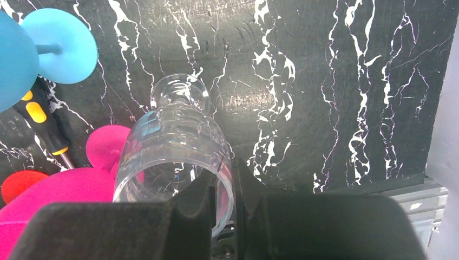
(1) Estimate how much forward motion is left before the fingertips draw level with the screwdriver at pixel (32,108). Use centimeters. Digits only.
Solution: 9
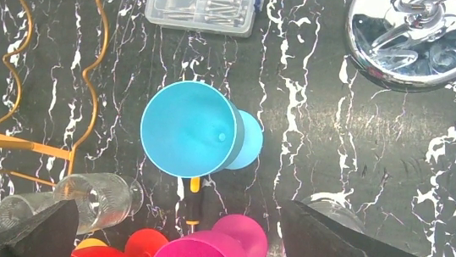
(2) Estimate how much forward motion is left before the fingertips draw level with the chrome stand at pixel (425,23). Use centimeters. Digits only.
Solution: 26
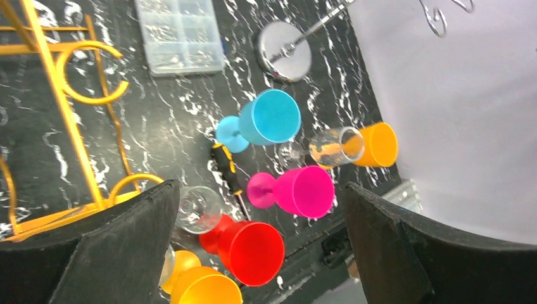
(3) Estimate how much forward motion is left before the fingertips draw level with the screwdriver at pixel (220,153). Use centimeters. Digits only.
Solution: 25
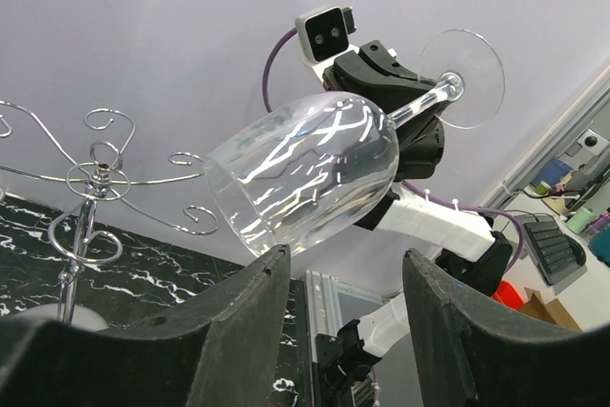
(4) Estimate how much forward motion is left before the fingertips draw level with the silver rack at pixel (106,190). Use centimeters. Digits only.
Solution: 17
